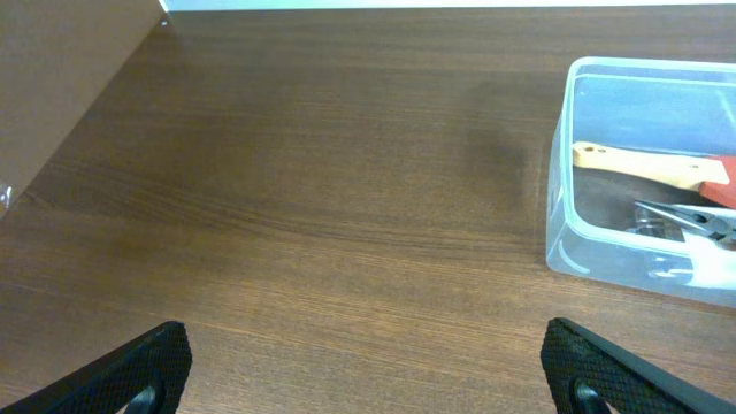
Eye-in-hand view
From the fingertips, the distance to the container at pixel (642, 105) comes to 40.0cm.
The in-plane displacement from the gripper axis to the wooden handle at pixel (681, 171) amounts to 29.1cm right and 4.9cm down.
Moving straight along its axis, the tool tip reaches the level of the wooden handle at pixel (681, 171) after 25.5cm.
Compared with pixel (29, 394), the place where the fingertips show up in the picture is higher.
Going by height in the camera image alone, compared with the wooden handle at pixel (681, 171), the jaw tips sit lower.
